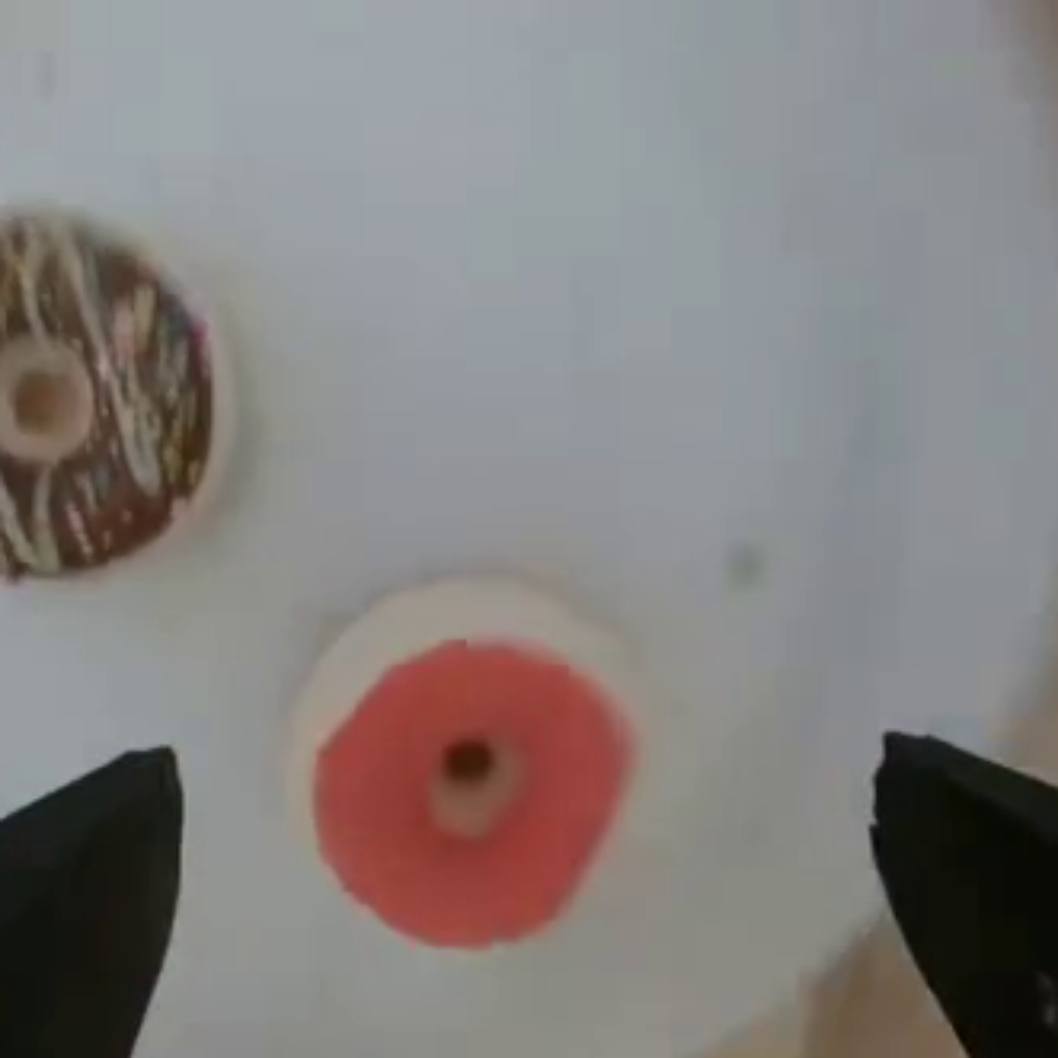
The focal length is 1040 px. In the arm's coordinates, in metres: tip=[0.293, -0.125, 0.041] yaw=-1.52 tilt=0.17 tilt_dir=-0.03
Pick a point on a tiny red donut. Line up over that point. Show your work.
Tiny red donut: at (468, 784)
Where the gripper would land: (503, 709)
Offset right in the picture ≈ -0.005 m
Offset up in the picture ≈ -0.011 m
Picture right, in the arm's axes = (cos(yaw), sin(yaw)) = (cos(-1.52), sin(-1.52)) = (0.051, -0.999)
Picture up, in the arm's axes = (-sin(yaw), cos(yaw)) = (0.999, 0.051)
Move = offset right × picture right + offset up × picture up = -0.005 × (0.051, -0.999) + (-0.011) × (0.999, 0.051) = (-0.011, 0.004) m
Target = tip + move = (0.293, -0.125) + (-0.011, 0.004) = (0.282, -0.121) m
Distance to move = √((-0.011)² + 0.004²) = 0.012 m
Lined up to begin with (within 0.02 m)? 0.012 < 0.02, so yes
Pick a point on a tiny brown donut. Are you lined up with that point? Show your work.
Tiny brown donut: at (36, 391)
Where the gripper would land: (503, 709)
Offset right in the picture ≈ -0.058 m
Offset up in the picture ≈ 0.039 m
Picture right, in the arm's axes = (cos(yaw), sin(yaw)) = (cos(-1.52), sin(-1.52)) = (0.051, -0.999)
Picture up, in the arm's axes = (-sin(yaw), cos(yaw)) = (0.999, 0.051)
Move = offset right × picture right + offset up × picture up = -0.058 × (0.051, -0.999) + 0.039 × (0.999, 0.051) = (0.036, 0.060) m
Target = tip + move = (0.293, -0.125) + (0.036, 0.060) = (0.329, -0.065) m
Distance to move = √(0.036² + 0.060²) = 0.070 m
Lined up (within 0.02 m)? 0.070 ≥ 0.02, so no
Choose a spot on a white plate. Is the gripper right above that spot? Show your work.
White plate: at (736, 289)
Where the gripper would land: (503, 709)
Offset right in the picture ≈ 0.033 m
Offset up in the picture ≈ 0.052 m
Picture right, in the arm's axes = (cos(yaw), sin(yaw)) = (cos(-1.52), sin(-1.52)) = (0.051, -0.999)
Picture up, in the arm's axes = (-sin(yaw), cos(yaw)) = (0.999, 0.051)
Move = offset right × picture right + offset up × picture up = 0.033 × (0.051, -0.999) + 0.052 × (0.999, 0.051) = (0.054, -0.030) m
Target = tip + move = (0.293, -0.125) + (0.054, -0.030) = (0.347, -0.155) m
Distance to move = √(0.054² + (-0.030)²) = 0.062 m
Lined up (within 0.02 m)? 0.062 ≥ 0.02, so no
